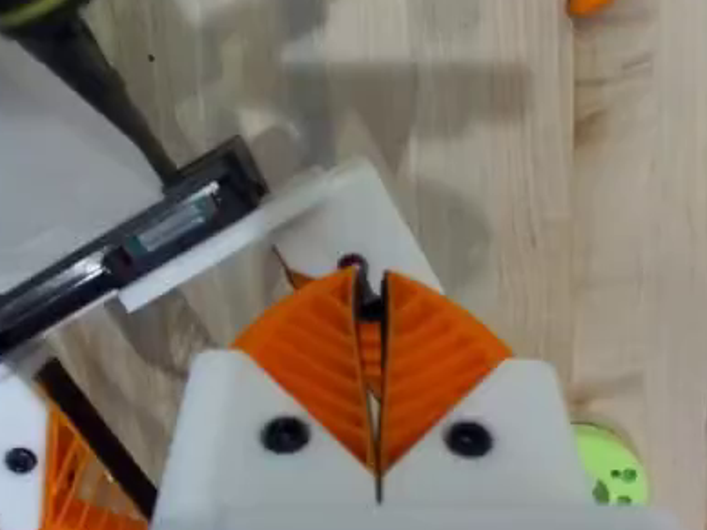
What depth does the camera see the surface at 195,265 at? Estimated at 7.9 in.
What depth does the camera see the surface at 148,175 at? Estimated at 7.4 in.
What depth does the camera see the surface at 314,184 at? Estimated at 8.1 in.
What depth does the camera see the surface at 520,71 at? Estimated at 14.6 in.
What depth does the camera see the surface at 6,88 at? Estimated at 4.9 in.
